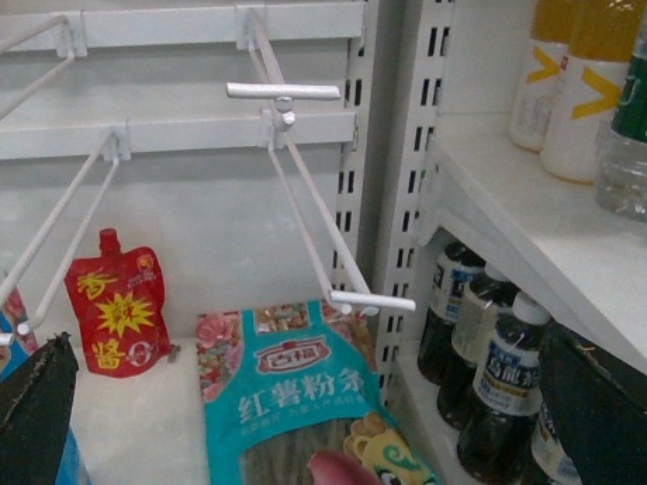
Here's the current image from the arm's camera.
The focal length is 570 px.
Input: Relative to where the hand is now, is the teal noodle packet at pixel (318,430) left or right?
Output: Looks like right.
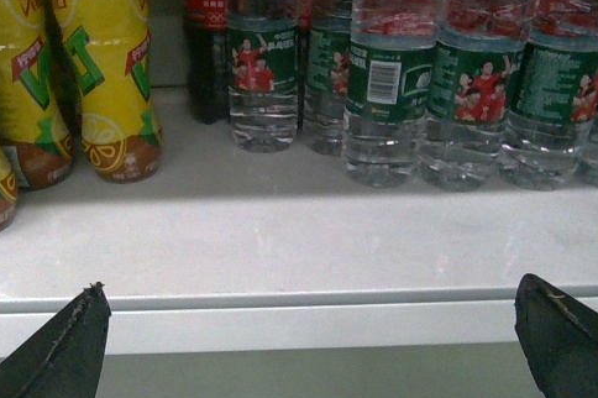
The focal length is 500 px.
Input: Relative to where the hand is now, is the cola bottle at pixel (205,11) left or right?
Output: Looks like left.
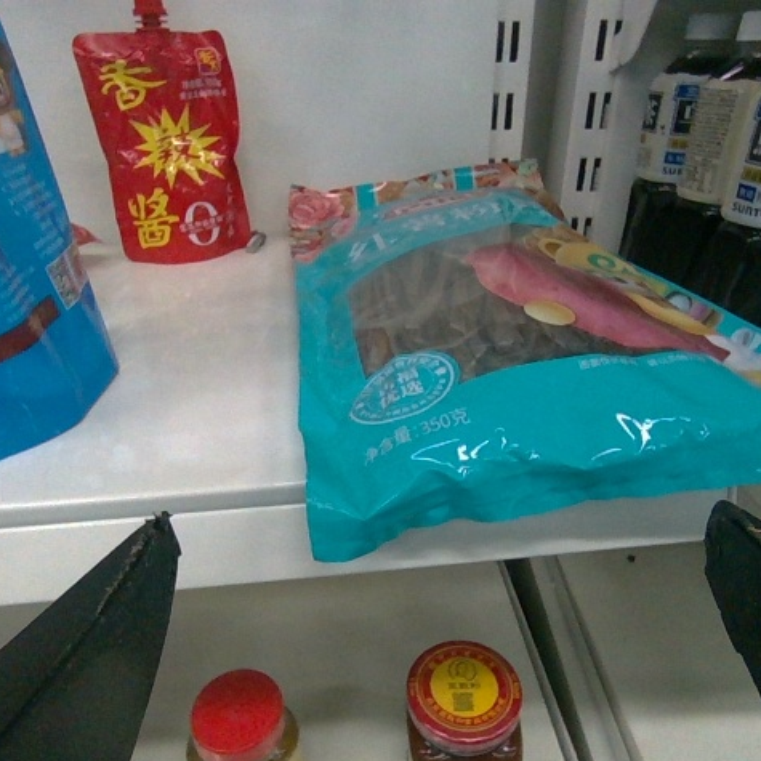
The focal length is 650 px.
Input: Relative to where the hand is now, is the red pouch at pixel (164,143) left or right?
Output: Looks like left.
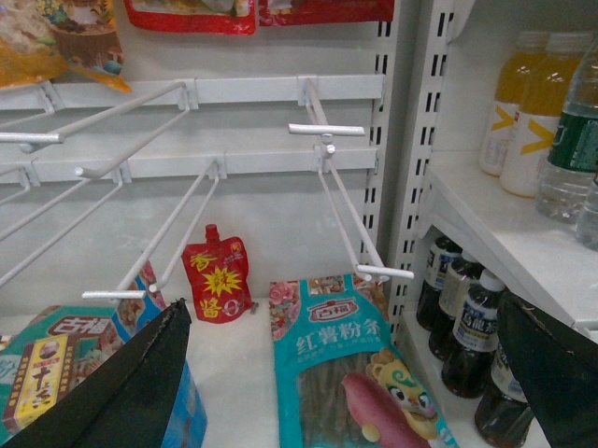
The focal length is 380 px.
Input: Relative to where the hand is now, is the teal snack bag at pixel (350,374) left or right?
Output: Looks like right.
